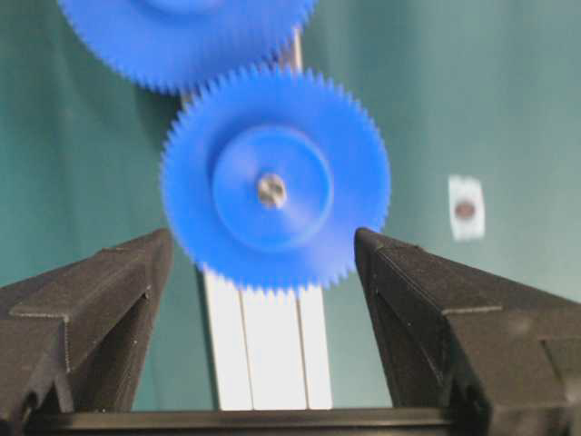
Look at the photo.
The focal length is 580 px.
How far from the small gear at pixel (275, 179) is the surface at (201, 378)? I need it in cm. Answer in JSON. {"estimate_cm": 16.6}
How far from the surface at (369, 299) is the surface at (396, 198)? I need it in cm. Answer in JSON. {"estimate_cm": 18.5}
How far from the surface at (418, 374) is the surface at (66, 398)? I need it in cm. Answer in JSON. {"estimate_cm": 7.1}
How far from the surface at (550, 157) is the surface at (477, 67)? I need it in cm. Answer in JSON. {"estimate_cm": 6.4}
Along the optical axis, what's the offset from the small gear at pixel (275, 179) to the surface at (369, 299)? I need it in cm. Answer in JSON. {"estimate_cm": -9.6}
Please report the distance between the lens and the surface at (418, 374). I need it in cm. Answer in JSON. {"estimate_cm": 12.4}
